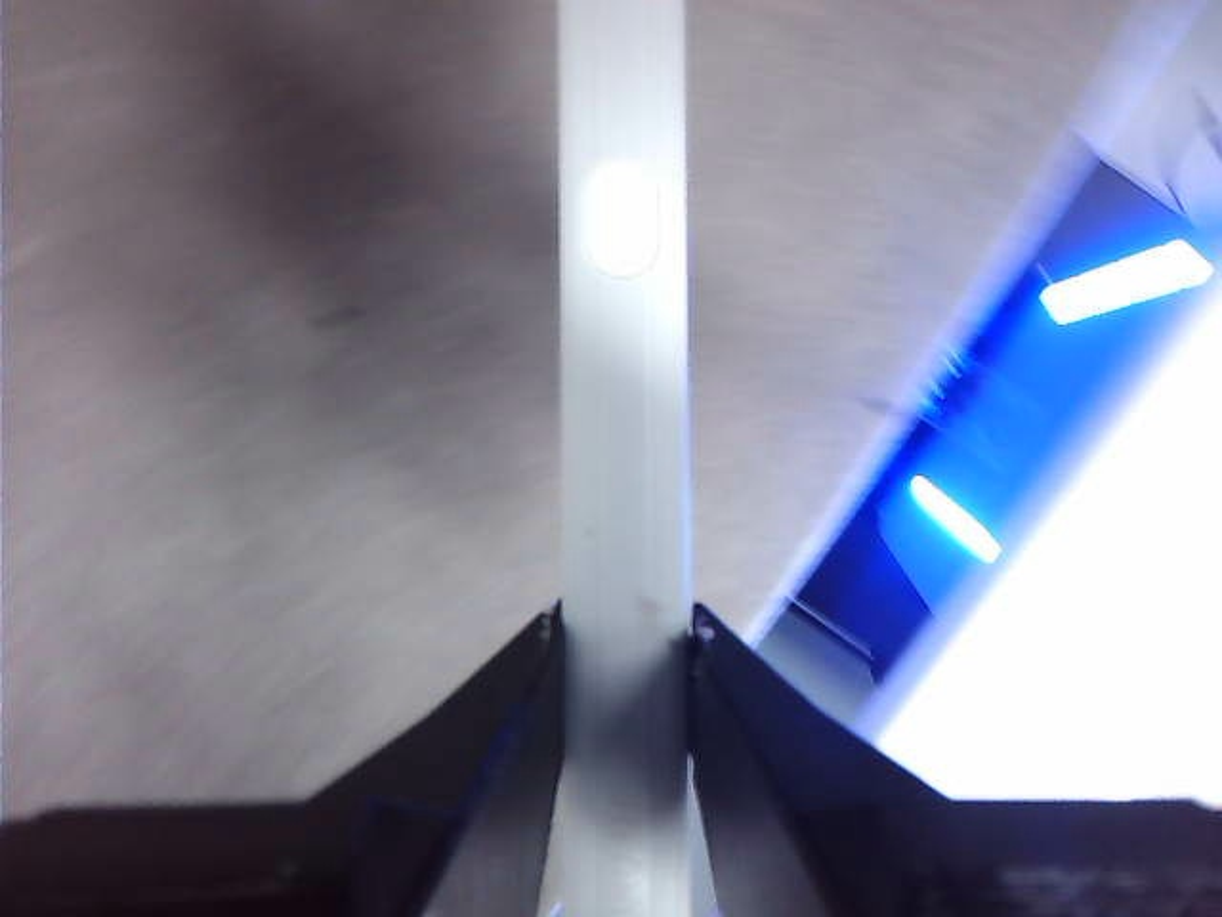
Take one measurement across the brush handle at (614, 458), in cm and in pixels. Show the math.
True size ~ 1.7 cm
Endpoints: (562, 458), (690, 458)
Size in the image = 690 - 562 = 128 px
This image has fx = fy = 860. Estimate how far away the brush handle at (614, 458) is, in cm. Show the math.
Distance from the camera = focal length * true size / size in the image = 860 * 1.7 / 128 = 11.4 cm
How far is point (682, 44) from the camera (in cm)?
11.4
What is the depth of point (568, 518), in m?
0.115
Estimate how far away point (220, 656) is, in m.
0.272
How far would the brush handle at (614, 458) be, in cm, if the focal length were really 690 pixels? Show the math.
Distance from the camera = focal length * true size / size in the image = 690 * 1.7 / 128 = 9.2 cm
